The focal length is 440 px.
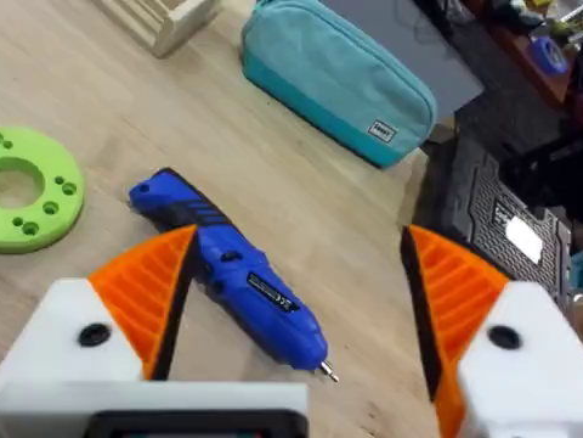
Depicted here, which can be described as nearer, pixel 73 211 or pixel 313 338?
pixel 73 211

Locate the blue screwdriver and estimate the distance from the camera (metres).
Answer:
(231, 279), 0.340 metres

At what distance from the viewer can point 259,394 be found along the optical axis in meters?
0.105

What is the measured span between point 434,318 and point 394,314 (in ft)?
1.103

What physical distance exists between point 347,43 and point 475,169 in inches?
8.84

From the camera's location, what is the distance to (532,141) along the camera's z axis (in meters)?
2.855

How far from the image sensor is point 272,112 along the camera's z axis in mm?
476

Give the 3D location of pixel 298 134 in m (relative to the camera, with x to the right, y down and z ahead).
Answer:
(0.007, -0.093, 0.484)

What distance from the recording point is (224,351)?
357 mm

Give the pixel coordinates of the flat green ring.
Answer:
(6, 189)

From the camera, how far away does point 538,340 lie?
126mm

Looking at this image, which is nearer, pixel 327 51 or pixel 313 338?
pixel 313 338

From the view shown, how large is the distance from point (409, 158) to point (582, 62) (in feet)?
11.507

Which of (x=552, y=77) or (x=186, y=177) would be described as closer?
(x=186, y=177)

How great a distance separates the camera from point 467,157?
1.774 ft

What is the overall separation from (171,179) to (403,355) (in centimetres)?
29.2

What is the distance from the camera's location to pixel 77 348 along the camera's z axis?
121 millimetres

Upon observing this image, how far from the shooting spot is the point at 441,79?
1349mm

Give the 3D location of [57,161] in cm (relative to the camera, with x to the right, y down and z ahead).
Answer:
(-16.8, -4.2, 31.7)
